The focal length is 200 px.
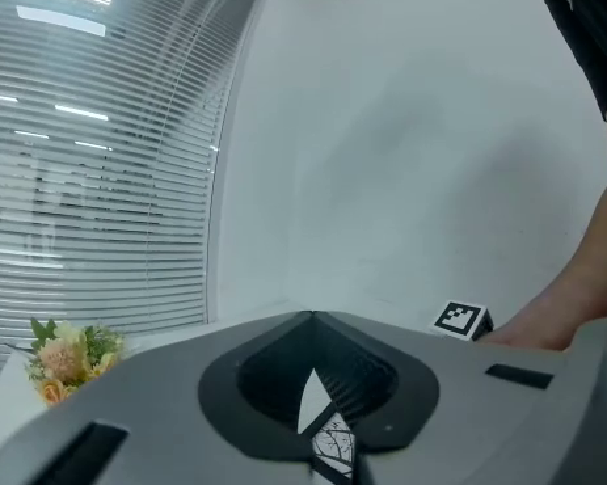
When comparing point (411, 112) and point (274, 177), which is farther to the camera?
point (274, 177)

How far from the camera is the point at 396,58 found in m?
0.415

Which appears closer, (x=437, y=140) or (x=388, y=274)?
(x=437, y=140)

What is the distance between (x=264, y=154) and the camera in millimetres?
635

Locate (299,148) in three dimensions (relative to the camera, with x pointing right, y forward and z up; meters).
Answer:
(-0.019, 0.718, 0.367)

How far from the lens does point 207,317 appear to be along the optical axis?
0.568m

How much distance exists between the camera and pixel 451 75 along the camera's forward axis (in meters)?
0.330

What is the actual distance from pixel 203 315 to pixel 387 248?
1.880ft

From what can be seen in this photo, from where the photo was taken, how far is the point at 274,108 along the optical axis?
24.60 inches

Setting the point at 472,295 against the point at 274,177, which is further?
the point at 274,177

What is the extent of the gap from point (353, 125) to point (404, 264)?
46.1 centimetres

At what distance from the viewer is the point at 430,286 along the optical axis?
18.14 inches

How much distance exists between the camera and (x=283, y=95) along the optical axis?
0.638 meters

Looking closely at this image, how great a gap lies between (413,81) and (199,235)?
76.4 centimetres

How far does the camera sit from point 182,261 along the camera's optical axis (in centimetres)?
51.2

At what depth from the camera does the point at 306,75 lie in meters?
0.657

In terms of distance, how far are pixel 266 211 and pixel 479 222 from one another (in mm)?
633

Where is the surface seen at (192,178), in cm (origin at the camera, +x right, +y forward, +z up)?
(-31.3, 49.5, 16.9)

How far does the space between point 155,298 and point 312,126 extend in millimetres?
757

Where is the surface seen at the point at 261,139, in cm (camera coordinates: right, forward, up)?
(-15.0, 61.7, 35.0)

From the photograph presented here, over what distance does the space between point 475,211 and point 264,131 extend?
0.684 meters
